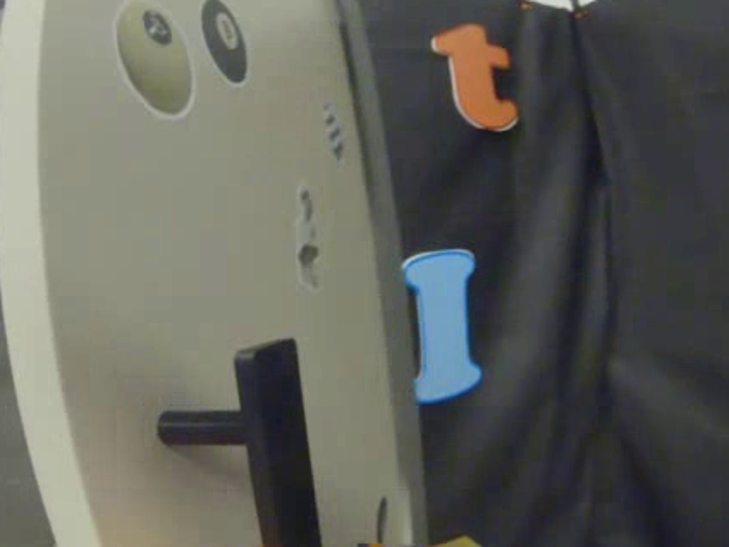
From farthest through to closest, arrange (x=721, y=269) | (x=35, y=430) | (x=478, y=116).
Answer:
(x=478, y=116) > (x=721, y=269) > (x=35, y=430)

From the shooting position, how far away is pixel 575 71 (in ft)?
3.757

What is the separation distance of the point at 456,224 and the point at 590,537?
2.759 ft

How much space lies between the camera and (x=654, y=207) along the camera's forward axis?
1.023 metres

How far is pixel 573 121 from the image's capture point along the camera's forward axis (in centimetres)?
110.7

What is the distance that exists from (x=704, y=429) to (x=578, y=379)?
0.284m

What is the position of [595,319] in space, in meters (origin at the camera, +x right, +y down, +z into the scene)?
(0.471, 0.096, 1.077)

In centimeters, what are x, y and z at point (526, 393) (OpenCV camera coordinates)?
(30.9, 25.0, 100.7)

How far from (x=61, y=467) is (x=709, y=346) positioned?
106.7 centimetres

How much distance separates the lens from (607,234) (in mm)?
1107

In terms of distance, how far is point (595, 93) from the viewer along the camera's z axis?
3.753 ft

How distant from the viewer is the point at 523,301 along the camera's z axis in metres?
1.029

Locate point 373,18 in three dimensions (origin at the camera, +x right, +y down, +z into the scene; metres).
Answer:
(0.028, -0.583, 1.015)

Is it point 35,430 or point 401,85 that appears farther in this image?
point 401,85

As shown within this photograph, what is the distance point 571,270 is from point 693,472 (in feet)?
1.681

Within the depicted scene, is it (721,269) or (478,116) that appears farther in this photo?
(478,116)

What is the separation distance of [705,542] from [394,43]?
4.094 feet

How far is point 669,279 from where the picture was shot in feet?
3.231

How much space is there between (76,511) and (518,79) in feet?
3.909

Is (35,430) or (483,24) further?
(483,24)

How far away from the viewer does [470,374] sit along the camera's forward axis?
97.8 centimetres

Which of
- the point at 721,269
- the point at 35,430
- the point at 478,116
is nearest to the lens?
the point at 35,430

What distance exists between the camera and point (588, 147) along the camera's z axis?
1107 millimetres
